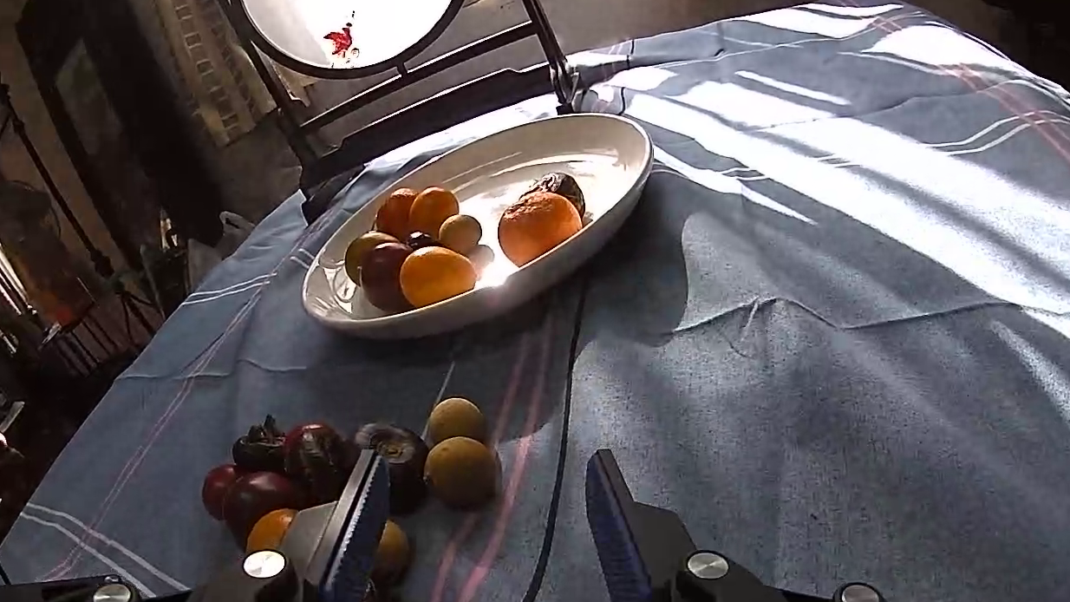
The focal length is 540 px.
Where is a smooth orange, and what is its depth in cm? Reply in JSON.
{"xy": [536, 221], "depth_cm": 27.4}
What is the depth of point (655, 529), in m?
0.089
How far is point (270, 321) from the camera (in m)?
0.404
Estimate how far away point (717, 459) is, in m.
0.163
